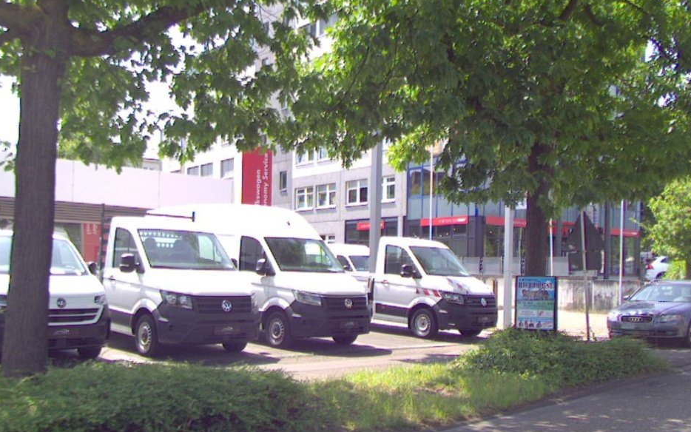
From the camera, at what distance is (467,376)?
1009cm

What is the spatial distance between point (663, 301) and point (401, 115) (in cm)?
1025

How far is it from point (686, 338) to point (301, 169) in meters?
41.9

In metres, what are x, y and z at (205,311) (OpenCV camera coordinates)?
(-2.24, 1.46, 11.49)

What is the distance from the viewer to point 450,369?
1085 centimetres

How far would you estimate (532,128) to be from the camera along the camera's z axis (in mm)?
11826

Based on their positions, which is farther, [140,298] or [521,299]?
[521,299]

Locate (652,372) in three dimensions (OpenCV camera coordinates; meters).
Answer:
(4.71, 2.35, 11.87)

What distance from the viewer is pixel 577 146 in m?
14.2

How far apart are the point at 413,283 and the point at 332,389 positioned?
8684 mm

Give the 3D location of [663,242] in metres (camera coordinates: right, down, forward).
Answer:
(12.11, 1.03, 29.91)

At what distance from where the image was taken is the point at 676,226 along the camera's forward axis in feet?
95.5

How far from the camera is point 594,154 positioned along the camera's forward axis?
1532cm

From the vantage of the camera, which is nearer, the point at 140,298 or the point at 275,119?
the point at 275,119

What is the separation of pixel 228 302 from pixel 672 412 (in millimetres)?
6177

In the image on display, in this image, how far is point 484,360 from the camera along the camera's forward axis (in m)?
11.3

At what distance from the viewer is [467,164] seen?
1149cm

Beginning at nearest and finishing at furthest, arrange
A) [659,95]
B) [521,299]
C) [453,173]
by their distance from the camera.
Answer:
[453,173] → [521,299] → [659,95]

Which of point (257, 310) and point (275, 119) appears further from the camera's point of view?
point (257, 310)

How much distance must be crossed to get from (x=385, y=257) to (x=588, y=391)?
852 centimetres

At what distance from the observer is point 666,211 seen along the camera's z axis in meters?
28.4

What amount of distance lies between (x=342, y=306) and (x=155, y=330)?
12.6 ft

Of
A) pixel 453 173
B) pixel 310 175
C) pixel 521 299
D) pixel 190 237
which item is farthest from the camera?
pixel 310 175
